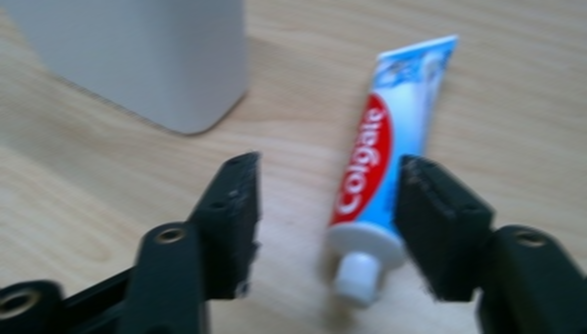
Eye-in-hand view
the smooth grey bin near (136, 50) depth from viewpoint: 15.5 centimetres
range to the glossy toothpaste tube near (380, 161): 15.3 centimetres
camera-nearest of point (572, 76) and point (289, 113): point (289, 113)
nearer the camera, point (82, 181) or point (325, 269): point (325, 269)
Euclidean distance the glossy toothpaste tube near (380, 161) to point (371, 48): 15.8 centimetres
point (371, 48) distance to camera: 27.4 centimetres
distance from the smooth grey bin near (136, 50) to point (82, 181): 8.2 centimetres
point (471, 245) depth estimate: 7.0 centimetres
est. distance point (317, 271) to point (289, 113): 10.9 centimetres
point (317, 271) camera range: 15.8 centimetres
